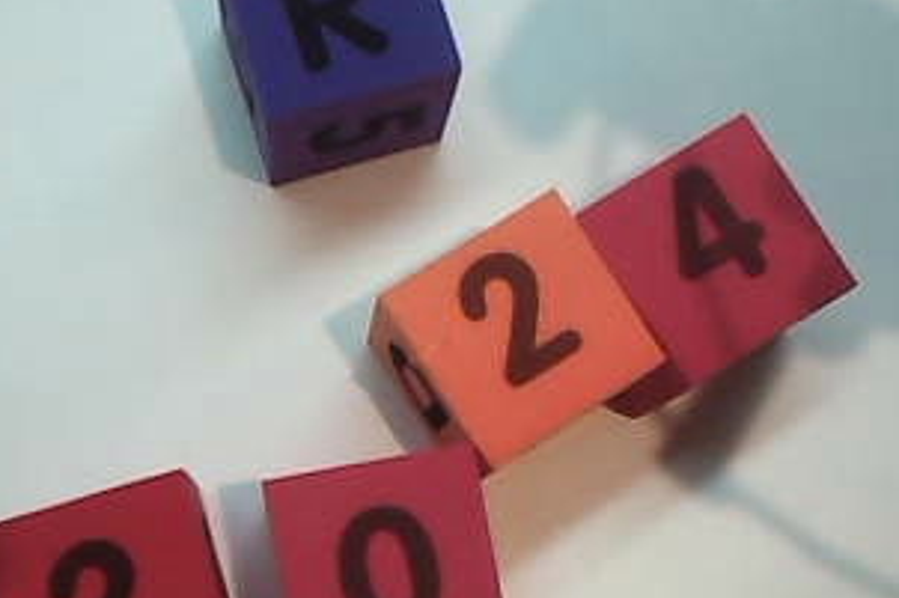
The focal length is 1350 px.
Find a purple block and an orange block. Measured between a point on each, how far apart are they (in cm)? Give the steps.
Purple block: pixel (340, 46), depth ≈ 32.8 cm
Orange block: pixel (513, 334), depth ≈ 32.1 cm
Gap in the image plane ≈ 8.2 cm
Depth gap = 32.8 − 32.1 = 0.7 cm
Total distance = √(gap in the image plane² + depth gap²) = √(8.2² + 0.7²) = 8.2 cm
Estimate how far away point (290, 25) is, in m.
0.328
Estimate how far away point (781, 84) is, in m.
0.387
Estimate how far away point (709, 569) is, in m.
0.366
